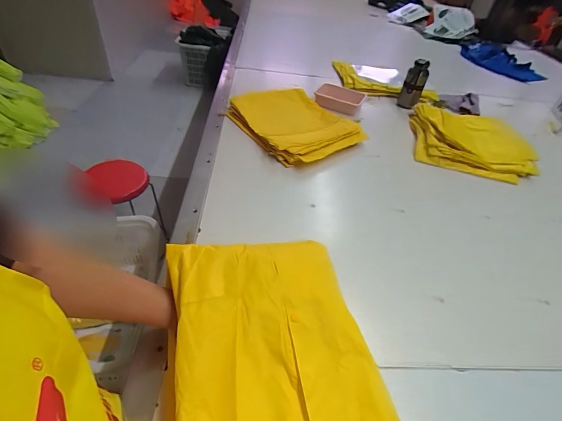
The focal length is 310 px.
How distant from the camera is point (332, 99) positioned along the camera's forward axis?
1112 millimetres

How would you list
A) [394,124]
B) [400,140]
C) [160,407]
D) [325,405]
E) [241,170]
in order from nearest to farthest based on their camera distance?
[325,405]
[160,407]
[241,170]
[400,140]
[394,124]

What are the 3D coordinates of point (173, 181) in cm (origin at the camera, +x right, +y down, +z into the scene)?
(-68.3, -18.4, 199.8)

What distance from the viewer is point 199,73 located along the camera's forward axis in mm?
2579

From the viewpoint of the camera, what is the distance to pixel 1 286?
0.735 ft

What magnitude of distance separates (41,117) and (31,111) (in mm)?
61

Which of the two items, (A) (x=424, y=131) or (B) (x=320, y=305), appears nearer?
(B) (x=320, y=305)

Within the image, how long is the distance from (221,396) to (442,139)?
3.043 ft

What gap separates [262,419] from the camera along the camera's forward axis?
351mm

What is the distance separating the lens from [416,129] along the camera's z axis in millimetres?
1061

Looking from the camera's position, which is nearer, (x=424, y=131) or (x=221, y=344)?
(x=221, y=344)

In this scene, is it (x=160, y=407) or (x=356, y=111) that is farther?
(x=356, y=111)

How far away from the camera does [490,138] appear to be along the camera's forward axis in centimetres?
108.2

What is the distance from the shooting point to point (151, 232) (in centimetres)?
120.9

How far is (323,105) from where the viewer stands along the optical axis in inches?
44.07

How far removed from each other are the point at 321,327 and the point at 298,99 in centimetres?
82.7

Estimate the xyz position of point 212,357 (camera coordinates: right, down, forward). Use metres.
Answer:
(-0.082, 0.175, 0.373)

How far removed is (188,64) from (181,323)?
2.683 metres

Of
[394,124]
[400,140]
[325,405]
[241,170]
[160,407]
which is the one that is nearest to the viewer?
[325,405]

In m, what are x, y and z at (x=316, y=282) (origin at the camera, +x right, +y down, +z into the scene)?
(0.052, 0.105, 0.453)

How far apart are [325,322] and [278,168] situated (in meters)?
0.504

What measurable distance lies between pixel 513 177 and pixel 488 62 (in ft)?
5.015

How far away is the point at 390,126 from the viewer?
1.093 m
